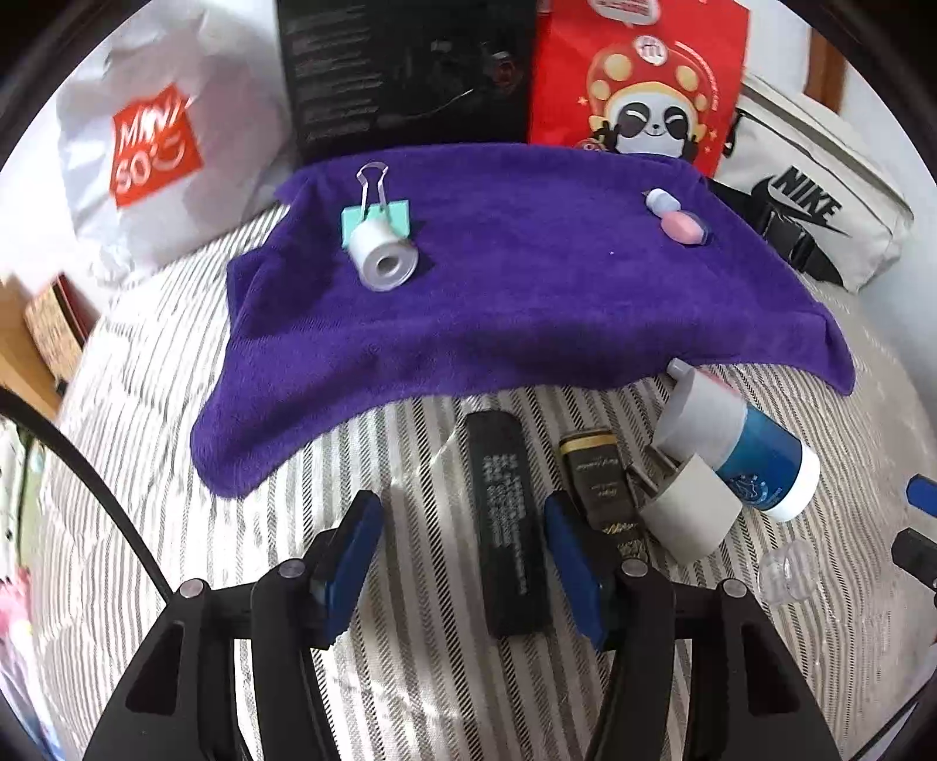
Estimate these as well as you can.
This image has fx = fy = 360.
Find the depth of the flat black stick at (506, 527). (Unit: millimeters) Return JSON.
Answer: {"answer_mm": 111}
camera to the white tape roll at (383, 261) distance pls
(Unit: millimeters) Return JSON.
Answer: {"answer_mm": 167}
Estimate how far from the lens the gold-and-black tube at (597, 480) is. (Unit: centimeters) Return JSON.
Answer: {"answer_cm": 11.9}
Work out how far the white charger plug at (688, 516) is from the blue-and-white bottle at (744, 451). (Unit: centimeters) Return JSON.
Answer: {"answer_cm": 3.5}
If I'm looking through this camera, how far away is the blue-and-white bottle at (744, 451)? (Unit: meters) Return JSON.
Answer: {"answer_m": 0.101}
